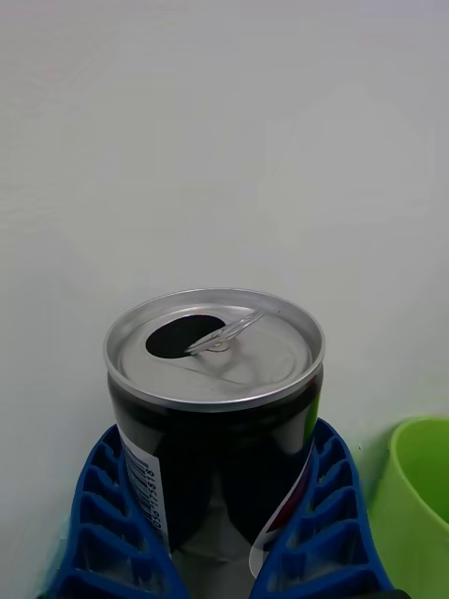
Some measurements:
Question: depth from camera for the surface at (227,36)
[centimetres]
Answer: 19.9 cm

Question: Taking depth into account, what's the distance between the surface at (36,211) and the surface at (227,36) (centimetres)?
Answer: 14.2 cm

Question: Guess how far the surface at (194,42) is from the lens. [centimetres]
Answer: 19.6 cm

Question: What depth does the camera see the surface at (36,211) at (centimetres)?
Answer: 19.9 cm

